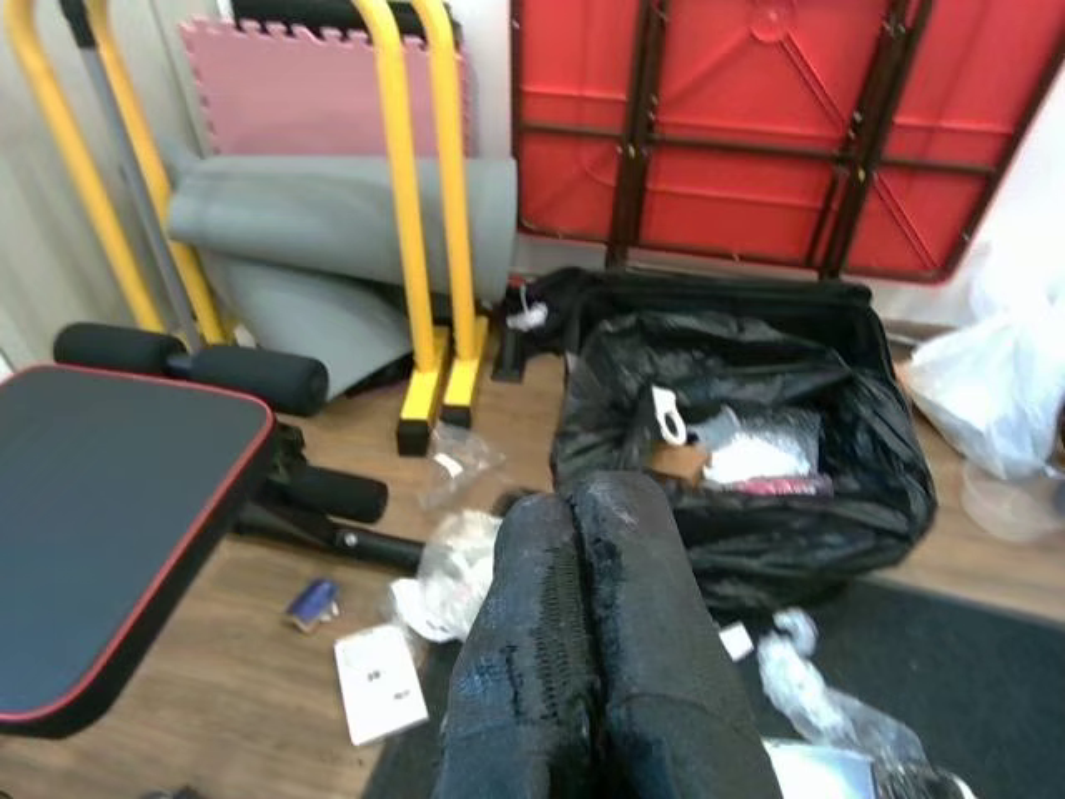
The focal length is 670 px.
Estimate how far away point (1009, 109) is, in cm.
109.3
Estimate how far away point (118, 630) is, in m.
0.435
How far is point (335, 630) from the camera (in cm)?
95.2
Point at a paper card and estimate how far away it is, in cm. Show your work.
Position in the image: (378, 681)
Edges: (368, 628), (390, 734)
Size in pixels = sqrt((390 - 368)^2 + (734 - 628)^2) = 108 px
Real size: about 14.6 cm
Depth = focal length * real size / size in pixels = 670 * 14.6 / 108 = 90.6 cm
